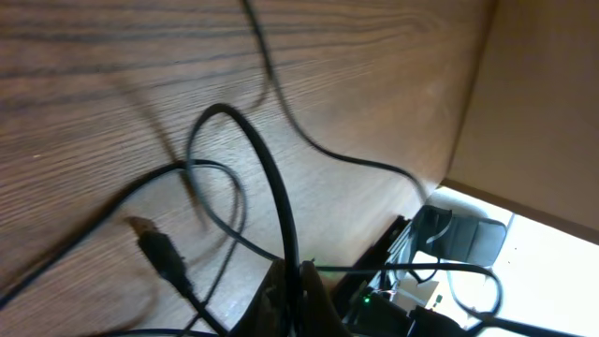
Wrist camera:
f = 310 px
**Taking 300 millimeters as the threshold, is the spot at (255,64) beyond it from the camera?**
No

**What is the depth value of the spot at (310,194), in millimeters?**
Close to 272 millimeters.

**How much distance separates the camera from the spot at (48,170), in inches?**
Around 4.5 inches.

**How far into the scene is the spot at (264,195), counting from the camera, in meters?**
That's 0.222 meters.

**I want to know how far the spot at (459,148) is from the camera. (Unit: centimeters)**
Depth: 77.3 centimeters.

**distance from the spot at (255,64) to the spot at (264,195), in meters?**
They're about 0.092 meters apart.

